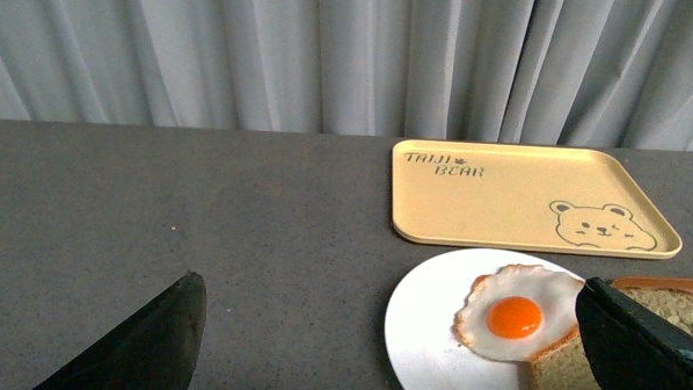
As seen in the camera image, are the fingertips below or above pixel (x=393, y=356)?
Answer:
above
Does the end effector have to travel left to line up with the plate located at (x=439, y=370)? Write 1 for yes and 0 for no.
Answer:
0
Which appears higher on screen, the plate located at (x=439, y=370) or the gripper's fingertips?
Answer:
the gripper's fingertips
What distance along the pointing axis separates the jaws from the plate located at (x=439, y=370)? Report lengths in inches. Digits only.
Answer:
6.3
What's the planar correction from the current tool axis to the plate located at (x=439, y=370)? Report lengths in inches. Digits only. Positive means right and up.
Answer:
2.5, -8.8
